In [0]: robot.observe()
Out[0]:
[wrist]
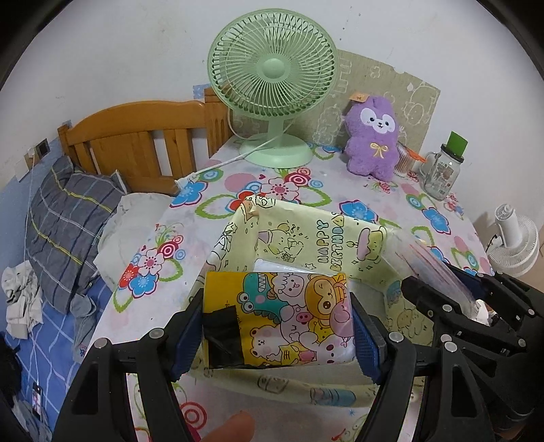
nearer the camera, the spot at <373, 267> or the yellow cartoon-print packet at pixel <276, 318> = The yellow cartoon-print packet at pixel <276, 318>
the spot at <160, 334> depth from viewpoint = 2.7 inches
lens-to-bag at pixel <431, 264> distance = 5.2 inches
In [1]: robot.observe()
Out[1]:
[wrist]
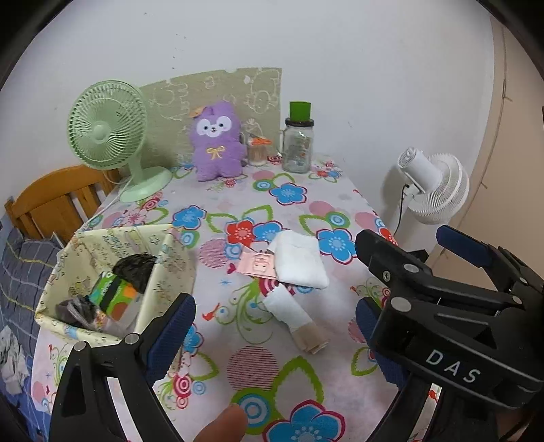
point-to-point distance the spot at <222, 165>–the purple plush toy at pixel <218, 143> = 2.3 inches
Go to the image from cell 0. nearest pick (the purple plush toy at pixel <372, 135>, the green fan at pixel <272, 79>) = The green fan
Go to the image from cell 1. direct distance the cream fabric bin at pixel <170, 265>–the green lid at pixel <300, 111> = 17.0 inches
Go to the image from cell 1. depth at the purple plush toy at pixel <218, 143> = 18.2 inches
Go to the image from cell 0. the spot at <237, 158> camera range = 16.9 inches
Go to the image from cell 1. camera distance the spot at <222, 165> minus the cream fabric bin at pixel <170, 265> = 10.9 inches
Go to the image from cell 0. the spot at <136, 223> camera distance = 15.5 inches
